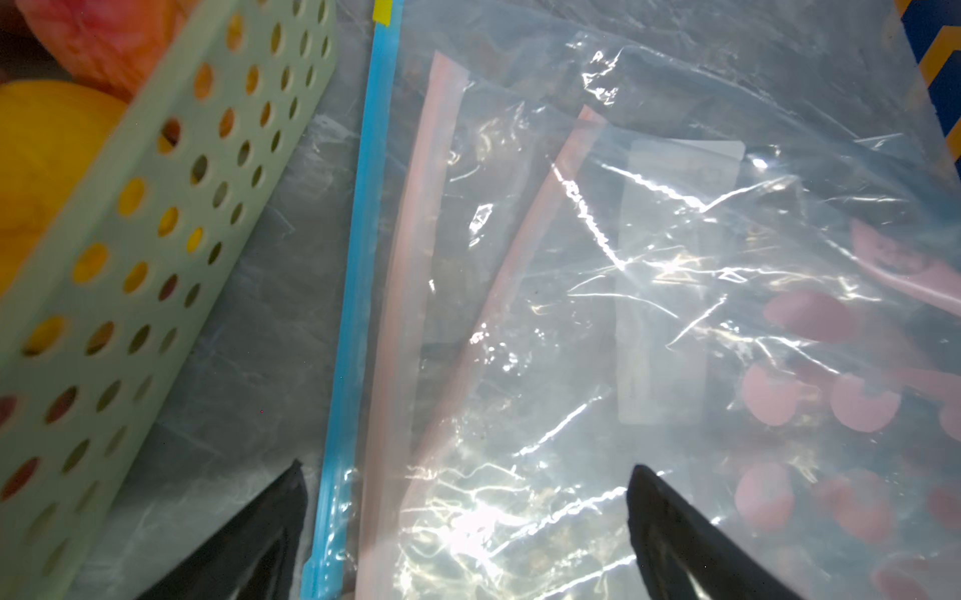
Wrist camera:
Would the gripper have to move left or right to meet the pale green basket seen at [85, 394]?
left
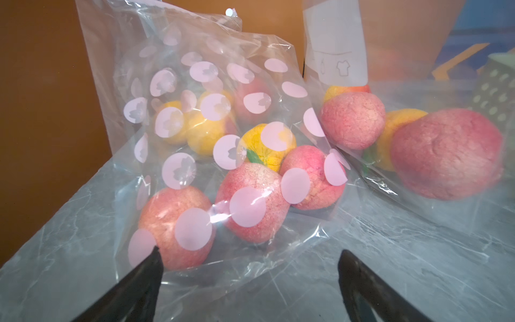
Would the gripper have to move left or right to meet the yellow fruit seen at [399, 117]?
right
